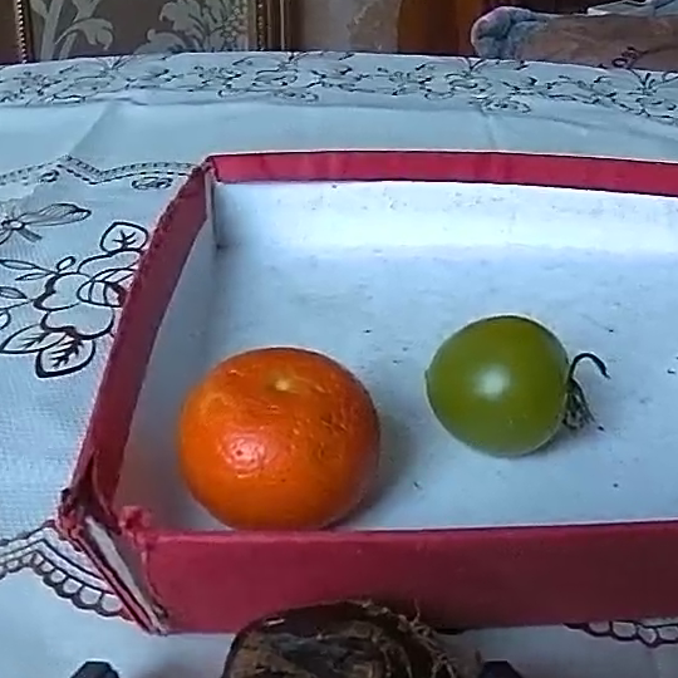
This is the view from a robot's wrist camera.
### right or left: where does the green tomato located at (497, 378) have to go to get to the orange fruit located at (281, 435)? Answer in JSON.
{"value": "left"}

### Looking at this image, is the green tomato located at (497, 378) narrow enough for a gripper whose fingers open to 2 cm? Answer in JSON.
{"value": false}

